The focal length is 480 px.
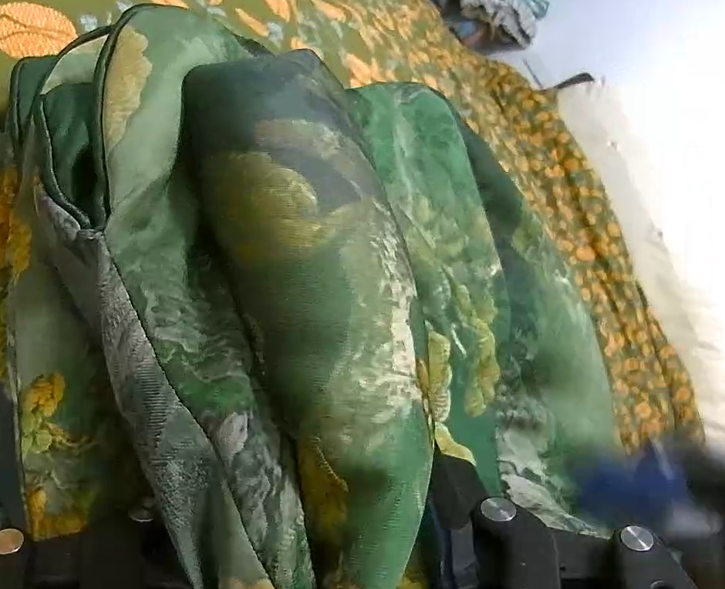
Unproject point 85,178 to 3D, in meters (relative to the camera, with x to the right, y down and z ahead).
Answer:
(-0.054, -0.023, 0.081)

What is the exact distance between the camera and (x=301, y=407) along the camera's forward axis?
0.242 ft

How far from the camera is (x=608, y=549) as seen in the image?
70 millimetres

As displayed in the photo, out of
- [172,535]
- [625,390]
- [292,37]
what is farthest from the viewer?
[625,390]

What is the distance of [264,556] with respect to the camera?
0.07 m

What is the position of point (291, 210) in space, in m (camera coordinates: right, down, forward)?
(-0.012, -0.014, 0.079)

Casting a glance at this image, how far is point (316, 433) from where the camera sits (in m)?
0.07

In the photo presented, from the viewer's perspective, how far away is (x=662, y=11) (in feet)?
5.79

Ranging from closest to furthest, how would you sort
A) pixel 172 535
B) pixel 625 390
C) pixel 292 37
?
1. pixel 172 535
2. pixel 292 37
3. pixel 625 390

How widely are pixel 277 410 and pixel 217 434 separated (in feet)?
0.04

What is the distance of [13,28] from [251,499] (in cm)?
18.0

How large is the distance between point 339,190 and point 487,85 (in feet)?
5.79

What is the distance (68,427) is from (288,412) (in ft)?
0.16

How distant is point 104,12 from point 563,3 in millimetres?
2834

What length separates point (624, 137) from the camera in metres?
1.64

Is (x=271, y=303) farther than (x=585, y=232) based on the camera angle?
No

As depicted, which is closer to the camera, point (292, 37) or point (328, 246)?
point (328, 246)

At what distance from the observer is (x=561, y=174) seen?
1.42 meters

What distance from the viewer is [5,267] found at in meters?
0.09

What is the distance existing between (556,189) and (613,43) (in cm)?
127.1

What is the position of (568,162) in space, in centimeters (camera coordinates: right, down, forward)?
(67.9, -42.6, 141.0)

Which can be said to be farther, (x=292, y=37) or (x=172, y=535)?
(x=292, y=37)

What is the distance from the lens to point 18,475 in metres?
0.08
